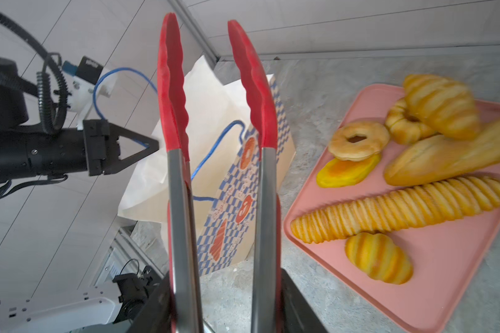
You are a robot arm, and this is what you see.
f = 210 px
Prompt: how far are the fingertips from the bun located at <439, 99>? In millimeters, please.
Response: 425 mm

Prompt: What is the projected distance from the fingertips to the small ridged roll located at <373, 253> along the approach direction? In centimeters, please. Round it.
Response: 17 cm

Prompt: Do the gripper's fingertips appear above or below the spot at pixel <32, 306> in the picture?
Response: above

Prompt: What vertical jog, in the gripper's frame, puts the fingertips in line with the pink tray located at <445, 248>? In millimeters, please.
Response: 176 mm down

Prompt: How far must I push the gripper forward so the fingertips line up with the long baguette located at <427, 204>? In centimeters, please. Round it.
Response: 21 cm

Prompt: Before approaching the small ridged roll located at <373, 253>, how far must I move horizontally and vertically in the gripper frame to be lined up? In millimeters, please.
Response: 233 mm to the right; 187 mm down

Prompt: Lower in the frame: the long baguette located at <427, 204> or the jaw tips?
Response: the jaw tips

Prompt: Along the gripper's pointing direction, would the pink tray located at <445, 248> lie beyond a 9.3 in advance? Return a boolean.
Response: false

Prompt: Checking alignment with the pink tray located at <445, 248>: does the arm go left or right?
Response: right

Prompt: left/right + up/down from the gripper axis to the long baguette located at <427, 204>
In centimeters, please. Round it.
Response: 32 cm to the right; 12 cm down

